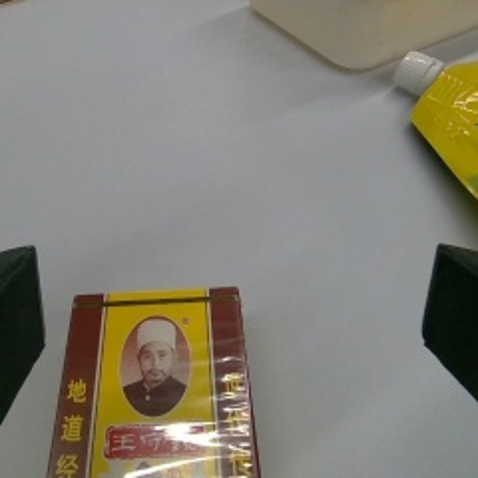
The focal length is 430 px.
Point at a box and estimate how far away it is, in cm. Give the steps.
Pixel: (154, 413)
Endpoints: (61, 389), (248, 381)
Size in the image = √((248 − 61)² + (389 − 381)²) = 187 px
Real size ≈ 5.7 cm
Depth = focal length × real size / size in the image = 430 × 5.7 / 187 = 13.1 cm
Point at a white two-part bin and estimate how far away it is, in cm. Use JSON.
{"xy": [363, 32], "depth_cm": 24.5}
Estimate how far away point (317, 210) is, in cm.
20.3
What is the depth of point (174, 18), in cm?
33.5
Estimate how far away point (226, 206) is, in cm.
20.7
